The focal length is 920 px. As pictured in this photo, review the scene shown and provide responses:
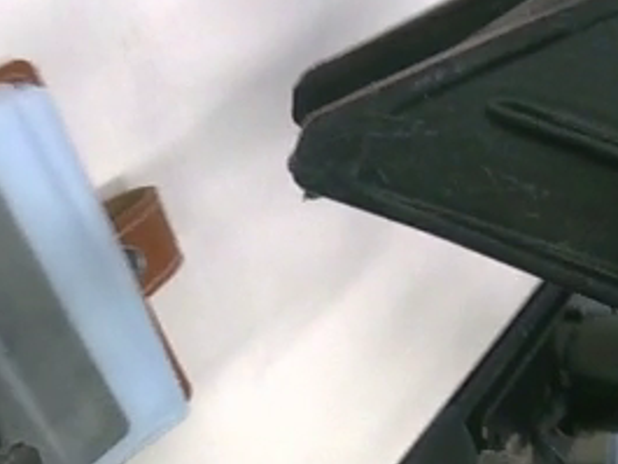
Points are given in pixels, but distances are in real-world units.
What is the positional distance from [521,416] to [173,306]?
0.738 ft

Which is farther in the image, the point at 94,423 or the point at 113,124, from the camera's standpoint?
the point at 113,124

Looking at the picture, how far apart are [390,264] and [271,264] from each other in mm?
73

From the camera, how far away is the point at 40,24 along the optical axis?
24.1 centimetres

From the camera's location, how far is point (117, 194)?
0.256m

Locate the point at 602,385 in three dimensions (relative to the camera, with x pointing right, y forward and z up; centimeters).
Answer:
(14.4, 44.6, -7.6)

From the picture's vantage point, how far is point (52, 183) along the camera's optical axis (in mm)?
226

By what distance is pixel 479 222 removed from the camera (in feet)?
0.549

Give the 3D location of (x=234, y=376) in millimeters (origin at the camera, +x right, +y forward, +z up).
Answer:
(-24, 287, -46)

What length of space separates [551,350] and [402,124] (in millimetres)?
322

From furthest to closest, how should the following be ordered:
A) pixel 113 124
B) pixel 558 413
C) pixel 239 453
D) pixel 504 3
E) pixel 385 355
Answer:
pixel 558 413 > pixel 385 355 > pixel 239 453 > pixel 113 124 > pixel 504 3

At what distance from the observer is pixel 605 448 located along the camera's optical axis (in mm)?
512

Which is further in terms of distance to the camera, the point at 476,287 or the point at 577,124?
the point at 476,287

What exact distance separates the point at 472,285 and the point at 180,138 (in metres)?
0.186

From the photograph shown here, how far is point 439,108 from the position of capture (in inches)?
6.42

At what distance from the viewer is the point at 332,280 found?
0.332 m

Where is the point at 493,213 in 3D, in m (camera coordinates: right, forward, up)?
(0.033, 0.167, 0.003)

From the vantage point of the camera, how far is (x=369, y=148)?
6.49 inches

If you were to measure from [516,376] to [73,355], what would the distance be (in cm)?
26.1

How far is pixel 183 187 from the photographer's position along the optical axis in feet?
0.905

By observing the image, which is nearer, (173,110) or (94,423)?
(94,423)

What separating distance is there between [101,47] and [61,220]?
0.055 m

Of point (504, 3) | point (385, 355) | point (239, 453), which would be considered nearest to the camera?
point (504, 3)
